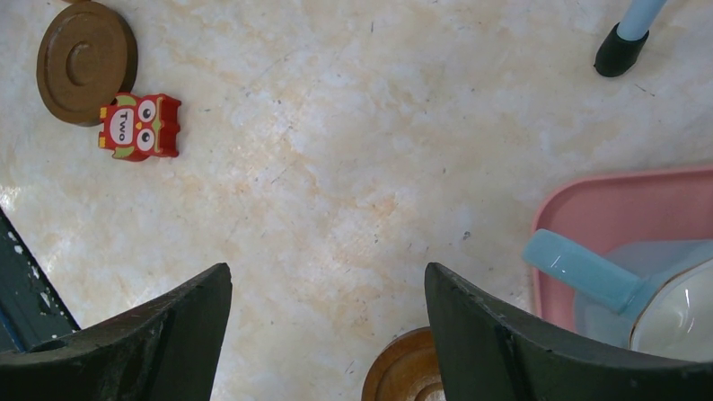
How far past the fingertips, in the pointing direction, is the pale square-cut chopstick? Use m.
I can't answer that: there isn't a pale square-cut chopstick in the photo.
